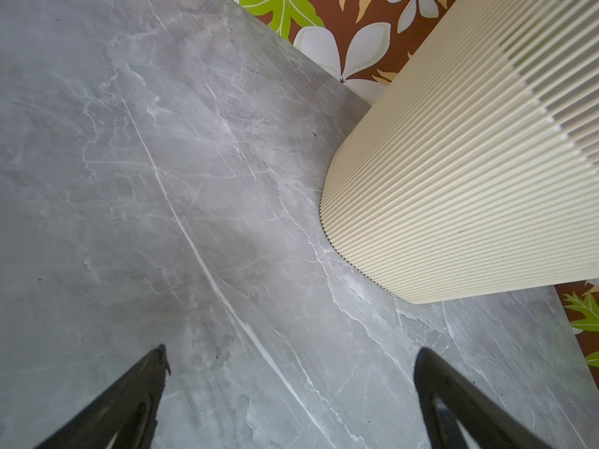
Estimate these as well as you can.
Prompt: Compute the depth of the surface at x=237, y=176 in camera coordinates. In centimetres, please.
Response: 26.1

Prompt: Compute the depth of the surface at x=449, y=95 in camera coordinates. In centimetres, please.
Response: 17.6

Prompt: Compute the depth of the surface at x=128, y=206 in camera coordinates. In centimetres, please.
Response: 19.2

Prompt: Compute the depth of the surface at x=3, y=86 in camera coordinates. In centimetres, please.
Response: 17.8

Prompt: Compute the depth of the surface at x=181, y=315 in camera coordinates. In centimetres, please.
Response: 18.2

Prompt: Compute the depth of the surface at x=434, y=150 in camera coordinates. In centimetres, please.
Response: 18.7

